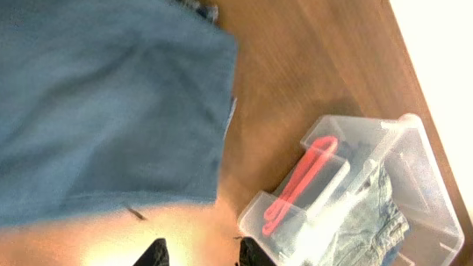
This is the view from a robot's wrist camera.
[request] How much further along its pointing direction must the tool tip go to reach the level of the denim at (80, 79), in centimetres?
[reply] Approx. 19.8 centimetres
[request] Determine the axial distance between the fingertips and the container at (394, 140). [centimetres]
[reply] Approx. 25.8 centimetres
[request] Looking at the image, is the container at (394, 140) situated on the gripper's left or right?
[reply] Right
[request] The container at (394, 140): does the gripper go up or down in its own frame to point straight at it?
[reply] Down
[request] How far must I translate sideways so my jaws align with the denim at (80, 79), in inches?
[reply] 4.7 inches to the left
